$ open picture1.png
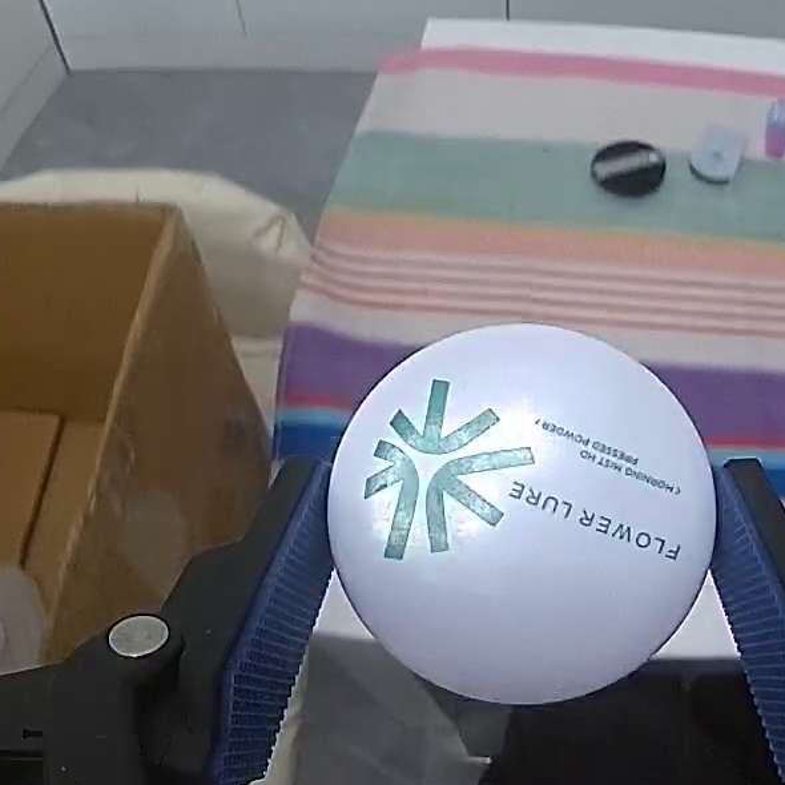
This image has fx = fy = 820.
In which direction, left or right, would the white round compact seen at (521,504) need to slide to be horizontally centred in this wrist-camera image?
left

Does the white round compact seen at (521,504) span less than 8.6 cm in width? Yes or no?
Yes.

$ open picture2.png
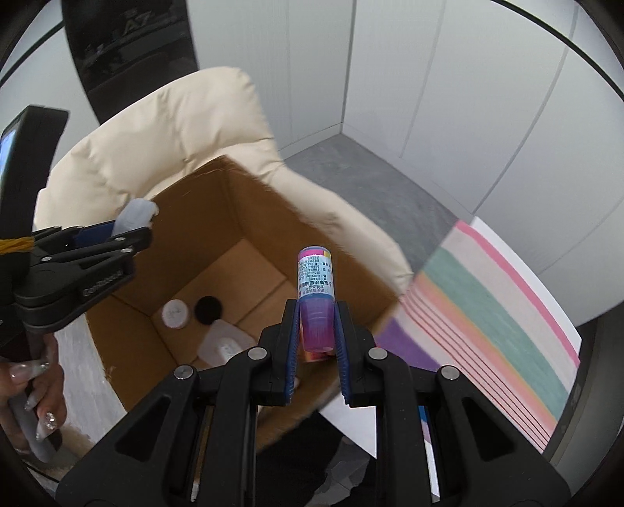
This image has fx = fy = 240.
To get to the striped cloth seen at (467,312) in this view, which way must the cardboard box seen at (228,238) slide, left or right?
right

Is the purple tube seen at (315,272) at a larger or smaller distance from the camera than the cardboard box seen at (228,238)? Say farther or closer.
closer

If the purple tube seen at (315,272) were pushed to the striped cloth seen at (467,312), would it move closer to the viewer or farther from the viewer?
farther

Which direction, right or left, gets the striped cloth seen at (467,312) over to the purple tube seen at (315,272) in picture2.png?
left

